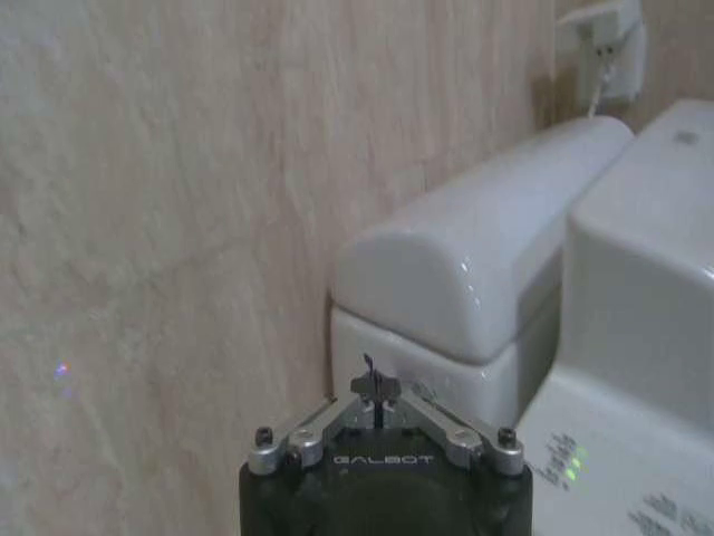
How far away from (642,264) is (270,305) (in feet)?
0.951

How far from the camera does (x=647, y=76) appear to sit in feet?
1.982

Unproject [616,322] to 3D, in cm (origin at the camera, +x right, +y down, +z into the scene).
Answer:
(14.9, 2.1, 20.7)

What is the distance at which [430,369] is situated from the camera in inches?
11.45

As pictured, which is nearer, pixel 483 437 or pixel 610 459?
pixel 483 437

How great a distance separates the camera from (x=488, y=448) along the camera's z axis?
0.131 meters

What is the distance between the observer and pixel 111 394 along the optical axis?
10.92 inches

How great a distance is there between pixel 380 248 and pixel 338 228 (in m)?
0.101

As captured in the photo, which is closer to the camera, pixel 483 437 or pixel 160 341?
pixel 483 437

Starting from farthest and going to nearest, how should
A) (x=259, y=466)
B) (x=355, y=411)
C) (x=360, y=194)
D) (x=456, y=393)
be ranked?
(x=360, y=194) > (x=456, y=393) > (x=355, y=411) > (x=259, y=466)

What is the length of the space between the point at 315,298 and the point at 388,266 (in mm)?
110

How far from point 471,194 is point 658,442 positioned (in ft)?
0.631

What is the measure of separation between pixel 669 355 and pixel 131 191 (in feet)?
1.173

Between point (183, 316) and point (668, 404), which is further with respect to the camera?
point (183, 316)

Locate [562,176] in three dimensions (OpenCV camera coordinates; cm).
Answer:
(21.1, -7.5, 37.1)

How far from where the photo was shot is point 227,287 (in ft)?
1.072

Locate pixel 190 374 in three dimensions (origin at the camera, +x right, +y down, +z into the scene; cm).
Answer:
(-14.3, 6.4, 31.0)

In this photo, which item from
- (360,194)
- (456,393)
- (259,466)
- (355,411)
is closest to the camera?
(259,466)

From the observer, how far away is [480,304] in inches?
10.35

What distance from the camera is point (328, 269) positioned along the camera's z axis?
0.395 meters

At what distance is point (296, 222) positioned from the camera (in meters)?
0.370

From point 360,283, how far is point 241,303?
0.364 ft

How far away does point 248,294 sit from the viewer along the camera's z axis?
0.340 metres
